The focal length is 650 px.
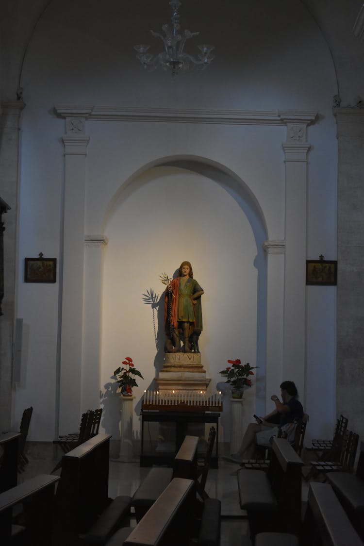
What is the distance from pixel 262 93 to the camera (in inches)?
396

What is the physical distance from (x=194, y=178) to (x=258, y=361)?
10.1ft

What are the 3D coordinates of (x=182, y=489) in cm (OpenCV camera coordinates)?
(0, 121, 365)

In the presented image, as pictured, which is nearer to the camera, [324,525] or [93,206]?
[324,525]

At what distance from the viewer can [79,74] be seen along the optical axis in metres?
10.0

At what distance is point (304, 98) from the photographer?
10062mm

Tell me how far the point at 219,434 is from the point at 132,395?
1.53 metres

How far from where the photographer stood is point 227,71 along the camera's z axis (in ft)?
33.0

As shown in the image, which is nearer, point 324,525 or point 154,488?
point 324,525

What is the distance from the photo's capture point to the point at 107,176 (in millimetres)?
9883

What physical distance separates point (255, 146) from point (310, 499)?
22.9 ft

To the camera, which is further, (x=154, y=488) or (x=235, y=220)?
(x=235, y=220)

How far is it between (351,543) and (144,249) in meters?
7.82

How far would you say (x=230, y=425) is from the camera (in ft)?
31.1

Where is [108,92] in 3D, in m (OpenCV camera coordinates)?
(-1.12, -2.75, 9.98)

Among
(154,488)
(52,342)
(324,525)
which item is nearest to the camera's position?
(324,525)

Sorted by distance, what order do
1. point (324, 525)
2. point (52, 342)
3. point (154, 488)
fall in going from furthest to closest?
point (52, 342) > point (154, 488) > point (324, 525)

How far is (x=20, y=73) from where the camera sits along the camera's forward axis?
9.98 m

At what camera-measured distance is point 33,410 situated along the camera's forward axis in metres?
9.59

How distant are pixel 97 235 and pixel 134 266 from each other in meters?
0.91

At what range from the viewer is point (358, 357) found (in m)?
9.60

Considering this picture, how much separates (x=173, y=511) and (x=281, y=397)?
635cm

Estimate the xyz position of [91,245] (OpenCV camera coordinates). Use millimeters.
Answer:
(-1360, -413, 9789)
